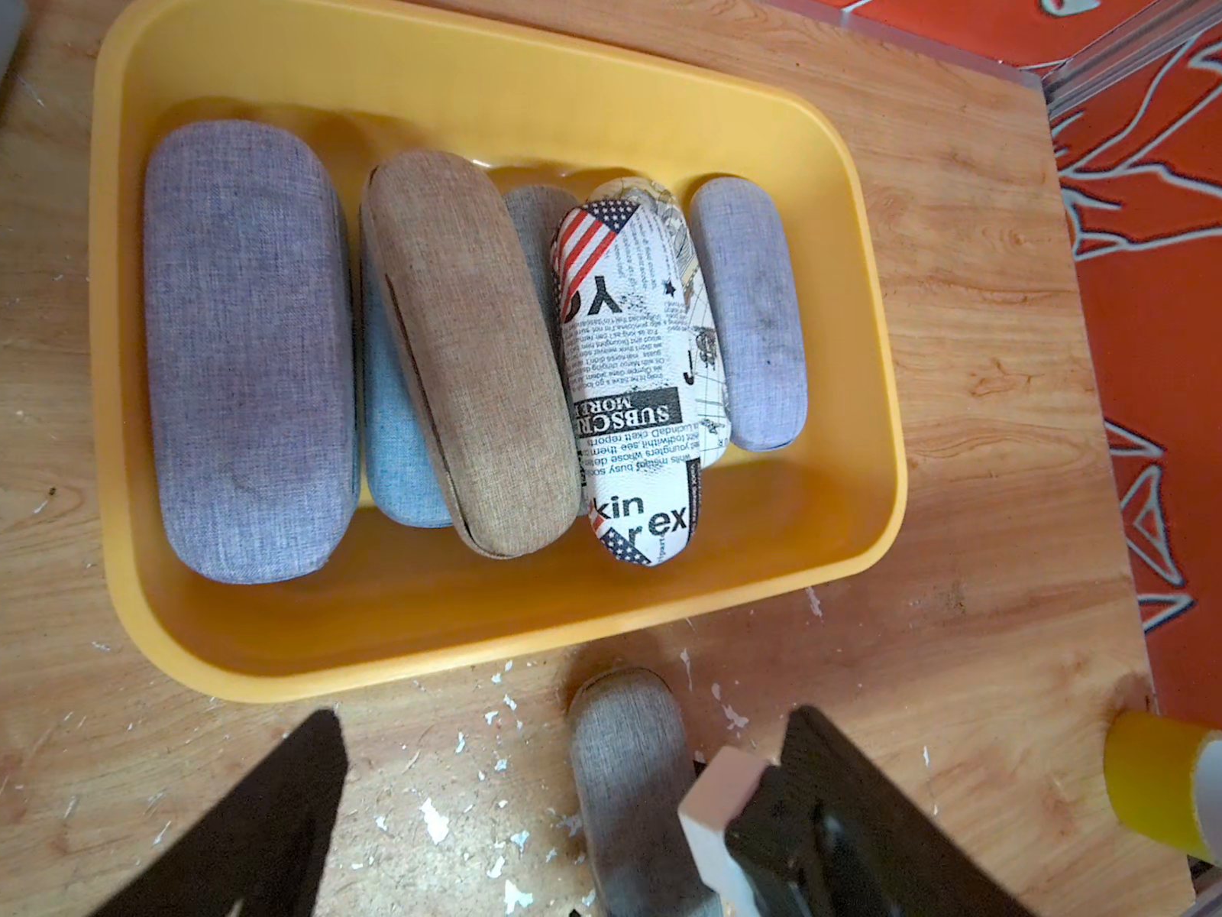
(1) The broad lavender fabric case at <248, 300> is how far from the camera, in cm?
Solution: Around 18.4 centimeters.
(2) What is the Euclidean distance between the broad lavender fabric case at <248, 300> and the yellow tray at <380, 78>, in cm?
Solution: Close to 11.9 centimeters.
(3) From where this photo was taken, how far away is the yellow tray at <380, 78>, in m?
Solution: The yellow tray at <380, 78> sits about 0.230 meters away.
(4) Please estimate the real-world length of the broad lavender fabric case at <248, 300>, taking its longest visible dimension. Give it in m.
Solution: It's about 0.158 meters long.
